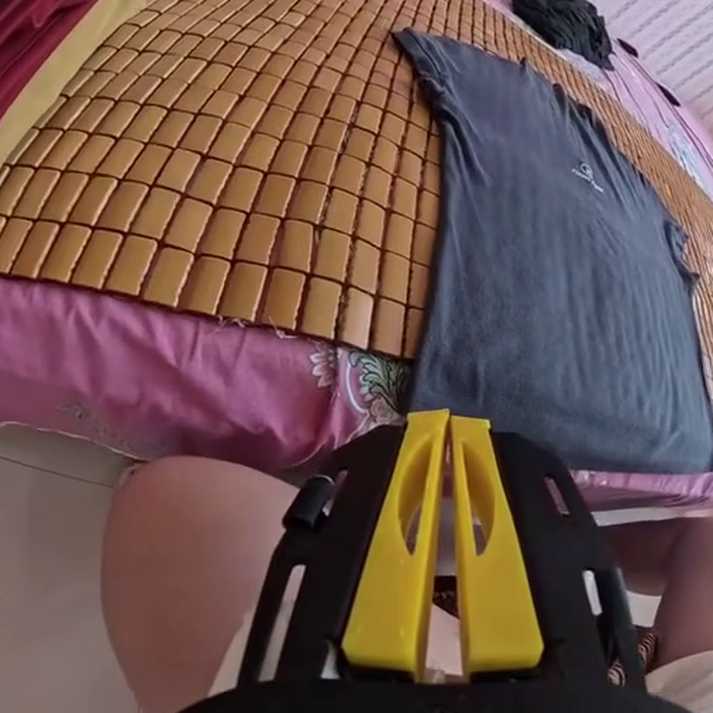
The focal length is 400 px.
Along the camera's viewing axis, the surface at (641, 97) is 806 millimetres out.
The distance from the surface at (641, 97) to the surface at (482, 409) is 1191 millimetres.
The distance from the camera to the surface at (482, 409) minus the distance to the surface at (554, 488) comes out to 160 millimetres.
Measured from the camera, the closer of the surface at (620, 324) and the surface at (193, 238) is the surface at (193, 238).
